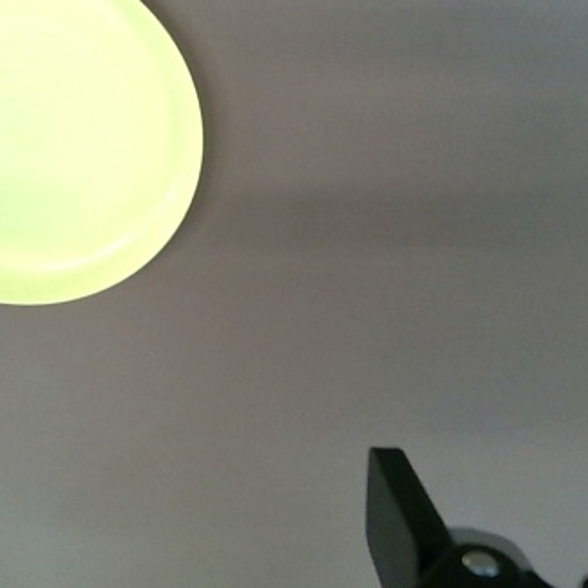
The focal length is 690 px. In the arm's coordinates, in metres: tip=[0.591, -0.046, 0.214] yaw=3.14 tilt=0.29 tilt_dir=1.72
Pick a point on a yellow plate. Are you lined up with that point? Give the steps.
Yellow plate: pixel (9, 114)
Going straight down, the gripper lands at: (173, 170)
Gap right in the image ≈ -0.081 m
Gap up in the image ≈ 0.031 m
Image right, in the arm's axes = (cos(yaw), sin(yaw)) = (cos(3.14), sin(3.14)) = (-1.000, 0.002)
Image up, in the arm's axes = (-sin(yaw), cos(yaw)) = (-0.002, -1.000)
Move = gap right × image right + gap up × image up = -0.081 × (-1.000, 0.002) + 0.031 × (-0.002, -1.000) = (0.081, -0.031) m
Goal = tip + move = (0.591, -0.046) + (0.081, -0.031) = (0.672, -0.077) m
Distance to move = √(0.081² + (-0.031)²) = 0.087 m
Lined up (within 0.02 m)? 0.087 ≥ 0.02, so no
